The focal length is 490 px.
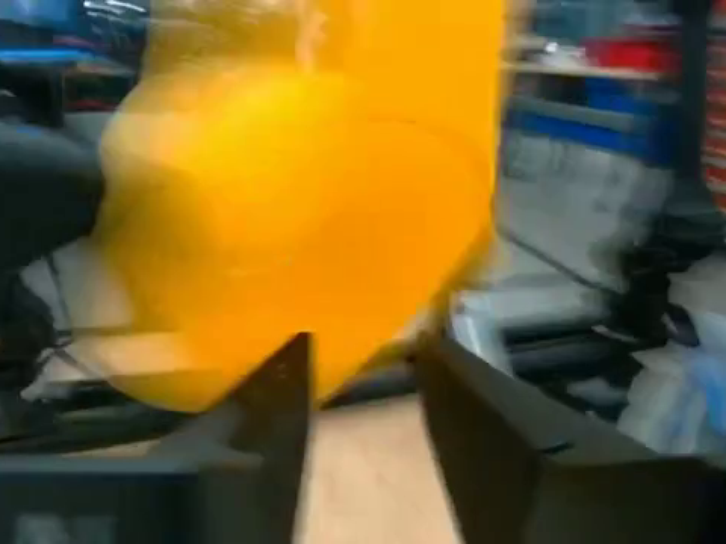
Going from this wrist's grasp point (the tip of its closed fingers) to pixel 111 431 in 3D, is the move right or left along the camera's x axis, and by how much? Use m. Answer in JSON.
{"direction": "left", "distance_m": 0.206}

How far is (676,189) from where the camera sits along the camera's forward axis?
0.49m

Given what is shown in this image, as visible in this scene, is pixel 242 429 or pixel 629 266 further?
pixel 629 266

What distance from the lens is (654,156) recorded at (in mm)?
494

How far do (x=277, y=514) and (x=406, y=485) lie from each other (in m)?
0.33

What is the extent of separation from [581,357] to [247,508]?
499 mm

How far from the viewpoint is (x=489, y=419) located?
73mm

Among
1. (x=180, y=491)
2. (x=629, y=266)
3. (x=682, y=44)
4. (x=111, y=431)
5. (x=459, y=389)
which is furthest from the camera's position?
(x=629, y=266)

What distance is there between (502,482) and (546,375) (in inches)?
17.57

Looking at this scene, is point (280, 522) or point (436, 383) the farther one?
point (436, 383)

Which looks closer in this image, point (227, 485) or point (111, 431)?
point (227, 485)

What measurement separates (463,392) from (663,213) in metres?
0.50

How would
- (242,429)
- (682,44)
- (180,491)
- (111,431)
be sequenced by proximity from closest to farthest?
(180,491), (242,429), (111,431), (682,44)

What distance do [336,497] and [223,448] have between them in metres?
0.33

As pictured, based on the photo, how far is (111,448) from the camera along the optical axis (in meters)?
0.37

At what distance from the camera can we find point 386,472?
14.89 inches

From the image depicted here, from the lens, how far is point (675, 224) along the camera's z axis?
0.49 m

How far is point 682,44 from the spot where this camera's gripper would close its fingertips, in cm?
50.6

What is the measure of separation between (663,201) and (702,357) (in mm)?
162

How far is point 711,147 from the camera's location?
1.560ft

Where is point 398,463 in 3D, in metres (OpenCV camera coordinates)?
(0.027, 0.151, 0.387)

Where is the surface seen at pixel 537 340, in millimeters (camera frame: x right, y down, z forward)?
(179, 71, 521)

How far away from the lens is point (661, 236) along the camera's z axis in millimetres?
498

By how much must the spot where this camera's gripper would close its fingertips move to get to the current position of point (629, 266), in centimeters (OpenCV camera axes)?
(27.6, -2.5, 42.3)

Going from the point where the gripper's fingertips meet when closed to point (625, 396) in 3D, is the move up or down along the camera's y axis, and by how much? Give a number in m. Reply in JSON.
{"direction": "down", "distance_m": 0.102}

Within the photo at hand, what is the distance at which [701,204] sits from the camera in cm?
47.4

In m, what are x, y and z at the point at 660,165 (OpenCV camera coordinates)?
(0.284, -0.102, 0.493)
